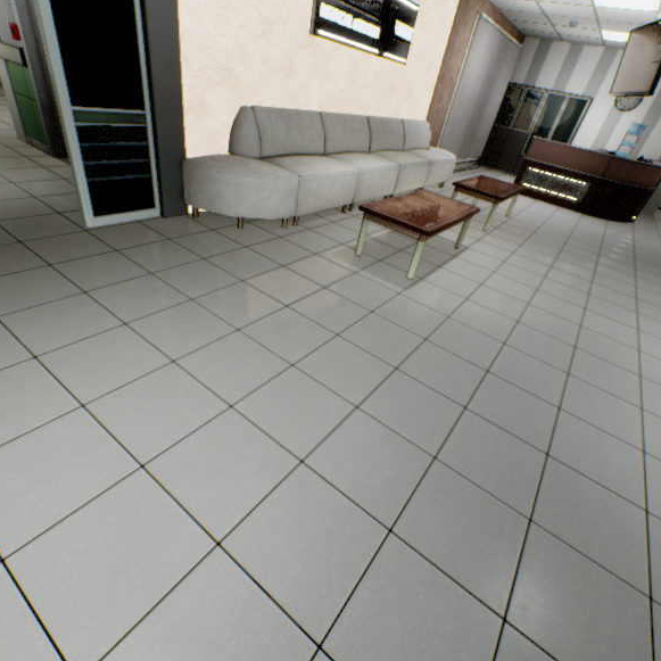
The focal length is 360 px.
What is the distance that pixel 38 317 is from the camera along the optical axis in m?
2.28

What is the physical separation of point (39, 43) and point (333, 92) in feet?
11.5

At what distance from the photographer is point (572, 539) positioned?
65.4 inches

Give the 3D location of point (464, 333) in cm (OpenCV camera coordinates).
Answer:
(111, 3, 301)

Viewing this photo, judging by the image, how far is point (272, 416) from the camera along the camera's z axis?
6.42 ft

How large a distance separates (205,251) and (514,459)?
2.98m

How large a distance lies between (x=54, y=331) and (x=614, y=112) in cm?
1310

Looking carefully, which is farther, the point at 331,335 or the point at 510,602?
the point at 331,335

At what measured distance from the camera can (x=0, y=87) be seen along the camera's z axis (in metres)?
7.77

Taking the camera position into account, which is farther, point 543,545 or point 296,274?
point 296,274

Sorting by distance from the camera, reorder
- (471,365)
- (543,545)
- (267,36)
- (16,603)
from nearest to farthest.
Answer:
(16,603) → (543,545) → (471,365) → (267,36)

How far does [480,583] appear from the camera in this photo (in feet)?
4.73

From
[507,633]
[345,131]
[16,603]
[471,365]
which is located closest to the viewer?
[16,603]

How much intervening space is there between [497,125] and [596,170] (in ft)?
13.6

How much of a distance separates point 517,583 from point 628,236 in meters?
8.15

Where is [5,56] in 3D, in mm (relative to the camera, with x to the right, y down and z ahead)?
(-3992, -3364, 4552)

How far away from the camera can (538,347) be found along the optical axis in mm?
3030

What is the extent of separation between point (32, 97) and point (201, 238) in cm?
334

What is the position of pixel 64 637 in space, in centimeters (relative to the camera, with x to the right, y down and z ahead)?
(-82, 94, 112)

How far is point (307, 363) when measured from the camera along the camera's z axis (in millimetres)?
2363

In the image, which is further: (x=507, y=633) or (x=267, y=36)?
(x=267, y=36)

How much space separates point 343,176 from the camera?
4.59m

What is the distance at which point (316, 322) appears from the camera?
9.09 feet
